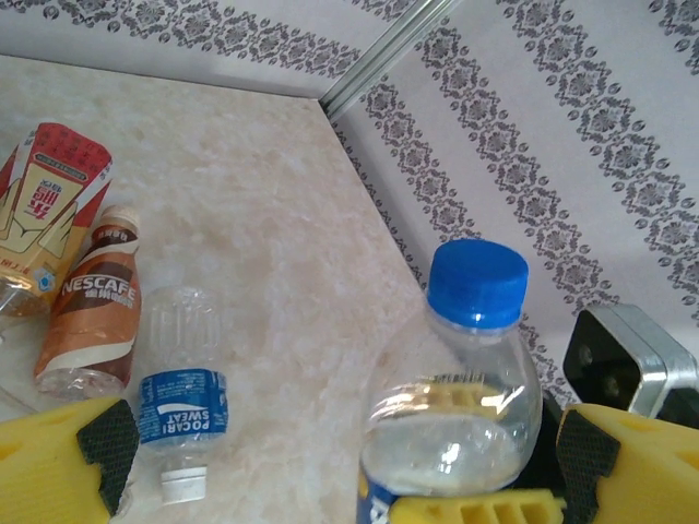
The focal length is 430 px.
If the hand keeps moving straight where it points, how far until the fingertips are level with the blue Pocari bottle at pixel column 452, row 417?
3.9cm.
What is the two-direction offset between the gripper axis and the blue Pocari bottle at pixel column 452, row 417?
Right: 3.6cm / down: 3.8cm.
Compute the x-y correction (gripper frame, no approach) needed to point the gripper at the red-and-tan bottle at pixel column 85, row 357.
Left: 16.7cm / down: 10.1cm.
